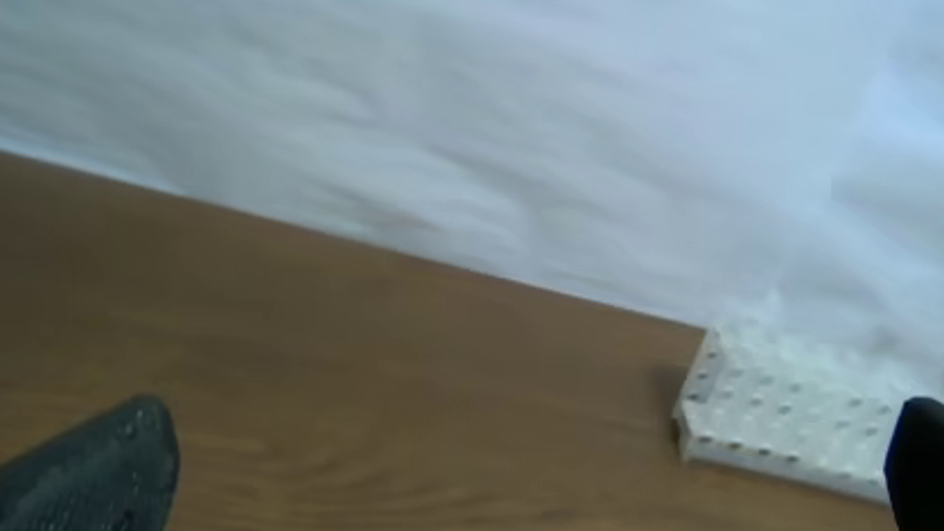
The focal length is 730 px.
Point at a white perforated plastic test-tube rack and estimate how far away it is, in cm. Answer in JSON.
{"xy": [791, 401], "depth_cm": 50.9}
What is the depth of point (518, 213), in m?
0.67
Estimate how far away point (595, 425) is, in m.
0.53
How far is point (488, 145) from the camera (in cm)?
64.3
